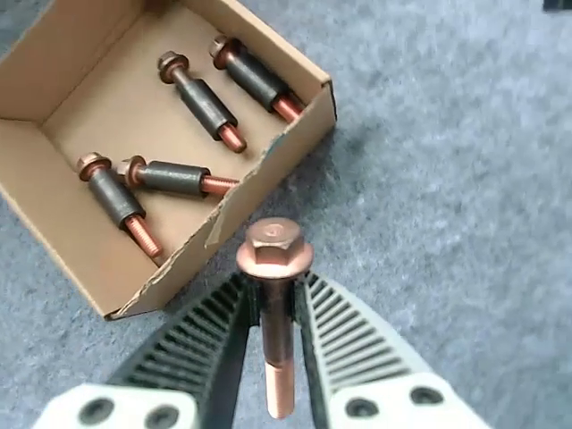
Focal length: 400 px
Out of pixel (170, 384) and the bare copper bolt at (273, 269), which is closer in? pixel (170, 384)
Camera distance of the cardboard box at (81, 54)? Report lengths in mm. 257 millimetres
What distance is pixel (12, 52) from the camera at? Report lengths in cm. 22.5 centimetres
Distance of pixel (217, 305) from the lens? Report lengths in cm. 10.9 centimetres
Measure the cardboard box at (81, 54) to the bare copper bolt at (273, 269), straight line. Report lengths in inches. 8.8 inches
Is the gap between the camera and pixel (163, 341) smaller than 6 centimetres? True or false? false
